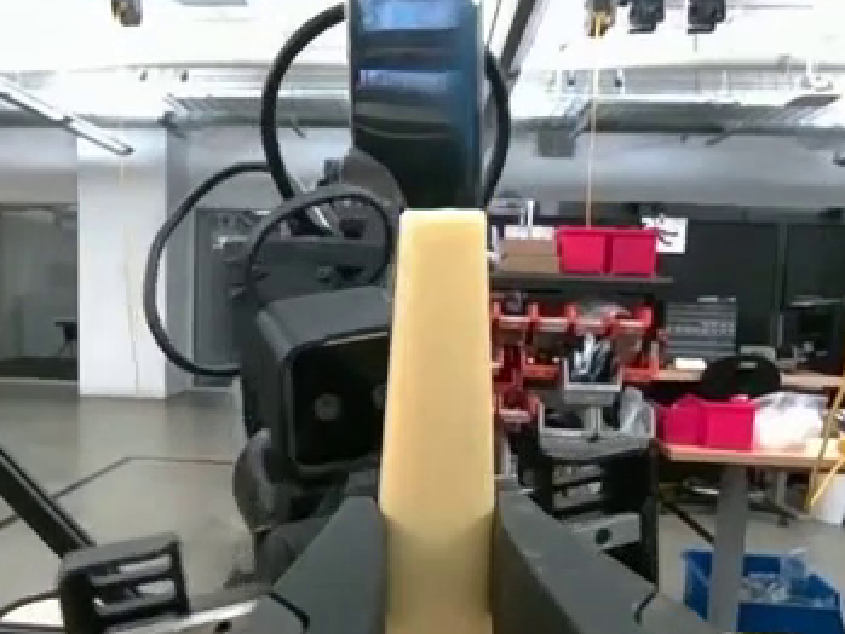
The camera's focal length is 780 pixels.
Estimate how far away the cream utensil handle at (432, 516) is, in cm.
10.0
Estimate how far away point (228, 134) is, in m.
5.163
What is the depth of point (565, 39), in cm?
407.5
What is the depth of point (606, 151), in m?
4.534
